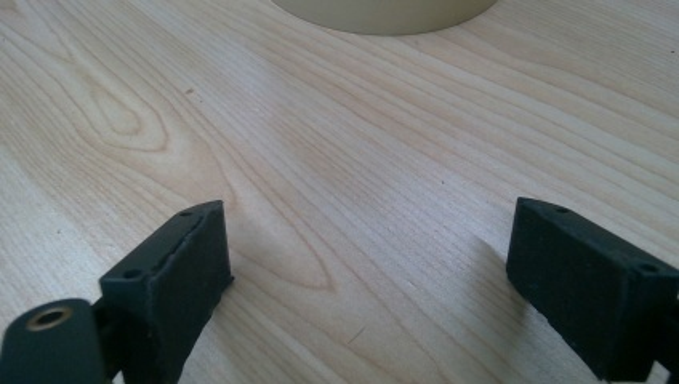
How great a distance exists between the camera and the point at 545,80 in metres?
0.138

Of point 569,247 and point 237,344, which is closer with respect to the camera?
point 569,247

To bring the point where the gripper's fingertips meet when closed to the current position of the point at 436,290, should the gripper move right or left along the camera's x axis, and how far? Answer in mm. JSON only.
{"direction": "right", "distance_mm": 19}

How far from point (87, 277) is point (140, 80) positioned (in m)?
0.080

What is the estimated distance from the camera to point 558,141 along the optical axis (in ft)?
0.406

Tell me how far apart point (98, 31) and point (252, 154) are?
10.2 cm

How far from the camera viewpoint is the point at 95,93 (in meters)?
0.135

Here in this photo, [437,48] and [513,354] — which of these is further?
[437,48]

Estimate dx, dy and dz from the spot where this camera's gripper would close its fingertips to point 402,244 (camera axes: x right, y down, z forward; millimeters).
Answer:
(11, 9, -7)

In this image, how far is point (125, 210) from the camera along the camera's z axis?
11.1 centimetres

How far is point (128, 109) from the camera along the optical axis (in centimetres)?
13.1

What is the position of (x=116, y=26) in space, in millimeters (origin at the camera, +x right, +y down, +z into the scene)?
(-100, -74, 155)

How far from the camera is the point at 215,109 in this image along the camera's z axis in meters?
0.131

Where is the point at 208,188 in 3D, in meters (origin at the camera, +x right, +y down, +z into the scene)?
(-0.043, -0.001, 0.115)

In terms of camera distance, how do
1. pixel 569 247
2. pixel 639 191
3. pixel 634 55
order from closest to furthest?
1. pixel 569 247
2. pixel 639 191
3. pixel 634 55

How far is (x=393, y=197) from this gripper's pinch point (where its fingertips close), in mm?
10

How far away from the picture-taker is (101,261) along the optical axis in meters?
0.103

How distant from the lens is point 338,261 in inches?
4.04

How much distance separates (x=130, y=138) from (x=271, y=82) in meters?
0.056

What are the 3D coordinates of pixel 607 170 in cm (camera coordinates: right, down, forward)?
(9.2, -0.7, 11.8)

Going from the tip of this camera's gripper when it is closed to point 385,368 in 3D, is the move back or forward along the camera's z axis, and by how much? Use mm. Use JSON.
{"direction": "back", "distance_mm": 23}

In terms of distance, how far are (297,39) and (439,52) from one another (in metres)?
0.061

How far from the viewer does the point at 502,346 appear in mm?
92

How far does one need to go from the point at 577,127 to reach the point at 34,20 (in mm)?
234

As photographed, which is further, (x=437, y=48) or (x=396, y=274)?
(x=437, y=48)

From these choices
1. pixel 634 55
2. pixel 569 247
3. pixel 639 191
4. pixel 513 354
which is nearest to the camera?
pixel 569 247
